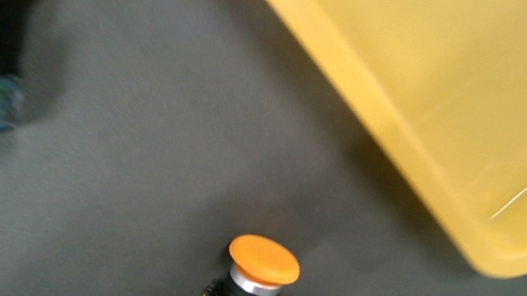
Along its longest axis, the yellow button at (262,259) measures 0.039 m.
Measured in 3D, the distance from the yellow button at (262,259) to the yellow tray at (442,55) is 0.145 m.
